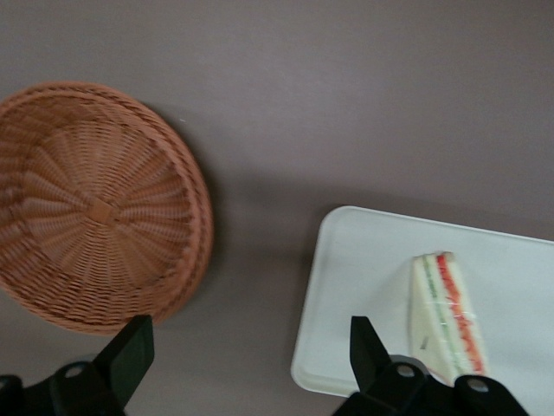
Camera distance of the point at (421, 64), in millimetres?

370 millimetres

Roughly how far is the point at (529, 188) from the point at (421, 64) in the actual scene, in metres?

0.194 metres

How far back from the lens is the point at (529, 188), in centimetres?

39.4 centimetres

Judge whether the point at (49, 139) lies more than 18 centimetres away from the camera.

Yes

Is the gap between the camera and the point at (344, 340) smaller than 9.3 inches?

No

